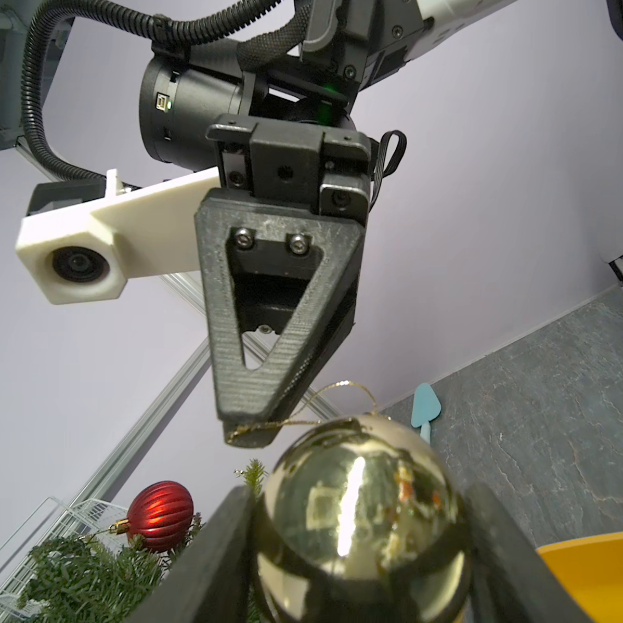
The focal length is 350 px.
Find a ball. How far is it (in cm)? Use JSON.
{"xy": [363, 546], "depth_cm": 6.8}
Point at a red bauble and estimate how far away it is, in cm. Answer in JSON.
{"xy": [161, 509], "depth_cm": 32.2}
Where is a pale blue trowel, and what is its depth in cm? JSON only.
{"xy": [425, 400], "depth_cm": 70.4}
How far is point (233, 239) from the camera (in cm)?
13.4
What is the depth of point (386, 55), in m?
0.19
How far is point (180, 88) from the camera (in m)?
0.18
